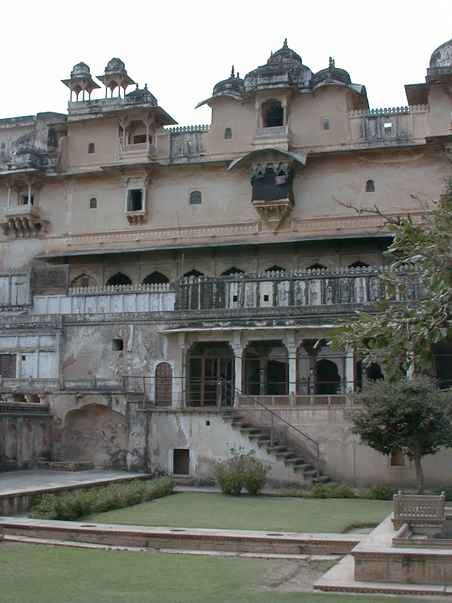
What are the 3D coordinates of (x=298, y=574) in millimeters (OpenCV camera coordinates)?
(1090, 4080, 11977)

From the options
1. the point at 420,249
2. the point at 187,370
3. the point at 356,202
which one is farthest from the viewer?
the point at 356,202

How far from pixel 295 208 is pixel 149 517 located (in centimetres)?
1904

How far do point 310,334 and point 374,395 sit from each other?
220 inches

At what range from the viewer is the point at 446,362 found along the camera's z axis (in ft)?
89.7

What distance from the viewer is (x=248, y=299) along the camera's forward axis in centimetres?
2733

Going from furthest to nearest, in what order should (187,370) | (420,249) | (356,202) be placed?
(356,202), (187,370), (420,249)

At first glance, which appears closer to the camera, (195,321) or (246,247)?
(195,321)

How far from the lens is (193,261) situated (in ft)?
111

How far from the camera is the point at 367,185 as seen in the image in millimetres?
32469

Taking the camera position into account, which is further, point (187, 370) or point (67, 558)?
point (187, 370)

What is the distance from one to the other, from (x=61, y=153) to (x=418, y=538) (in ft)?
95.7

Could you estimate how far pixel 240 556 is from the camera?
43.5ft

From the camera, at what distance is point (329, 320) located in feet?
83.5

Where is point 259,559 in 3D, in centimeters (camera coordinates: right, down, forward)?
(55, 419, 1298)

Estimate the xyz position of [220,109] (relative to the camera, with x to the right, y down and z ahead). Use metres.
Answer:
(-0.26, -8.42, 35.00)

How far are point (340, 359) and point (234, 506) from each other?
11.3 meters

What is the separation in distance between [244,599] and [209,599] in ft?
1.47

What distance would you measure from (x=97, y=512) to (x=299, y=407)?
881cm

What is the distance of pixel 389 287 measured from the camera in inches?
459

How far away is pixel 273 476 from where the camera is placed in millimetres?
22922

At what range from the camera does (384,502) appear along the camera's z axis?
19.5 meters

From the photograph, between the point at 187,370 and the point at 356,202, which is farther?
the point at 356,202
